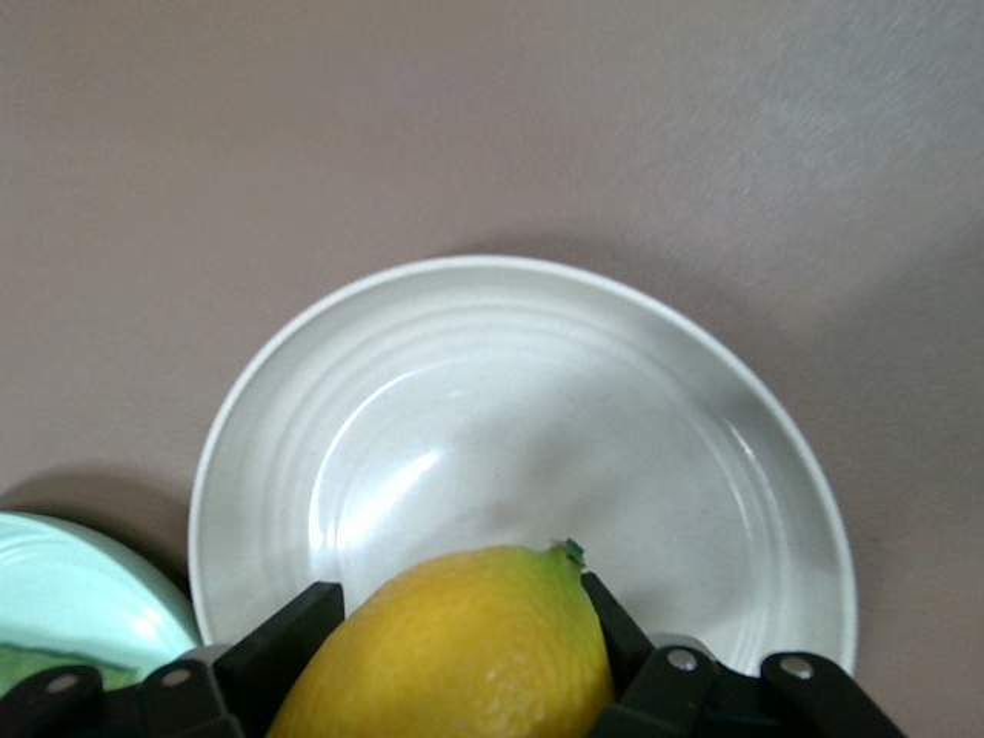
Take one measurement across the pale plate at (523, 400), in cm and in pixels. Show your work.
Physical span: about 17.9 cm
Opposite edges: (206, 440), (825, 476)
Apparent span = sqrt((825 - 206)^2 + (476 - 440)^2) = 620 px
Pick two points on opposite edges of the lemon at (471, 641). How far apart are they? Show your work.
Physical span: about 5.5 cm
Opposite edges: (323, 641), (605, 641)
Apparent span = 605 - 323 = 282 px
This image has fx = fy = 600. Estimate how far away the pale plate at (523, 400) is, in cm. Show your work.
Depth = focal length * physical span / apparent span = 600 * 17.9 / 620 = 17.3 cm
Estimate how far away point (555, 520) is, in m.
0.185
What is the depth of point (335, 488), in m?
0.204
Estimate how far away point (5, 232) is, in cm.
23.8
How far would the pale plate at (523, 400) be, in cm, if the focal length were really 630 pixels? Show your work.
Depth = focal length * physical span / apparent span = 630 * 17.9 / 620 = 18.2 cm
